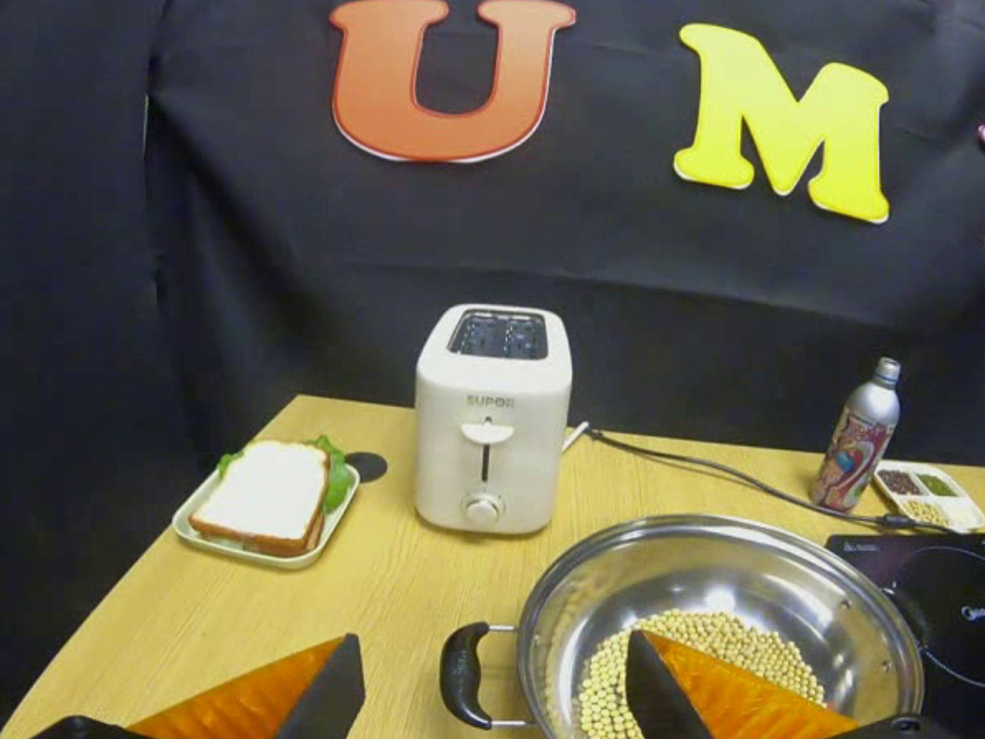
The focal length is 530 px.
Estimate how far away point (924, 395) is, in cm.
67.5
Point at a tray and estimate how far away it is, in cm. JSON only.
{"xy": [337, 514], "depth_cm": 41.8}
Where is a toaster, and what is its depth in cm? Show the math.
Position in the image: (491, 417)
Opposite edges: (417, 414), (567, 424)
Apparent size = √((567 − 417)² + (424 − 414)²) = 150 px
Physical size ≈ 11.1 cm
Depth = focal length × physical size ÷ apparent size = 530 × 11.1 ÷ 150 = 39.2 cm
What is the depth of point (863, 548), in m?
0.370
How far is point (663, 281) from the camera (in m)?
0.642
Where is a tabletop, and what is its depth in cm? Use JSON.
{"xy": [184, 627], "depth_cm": 29.1}
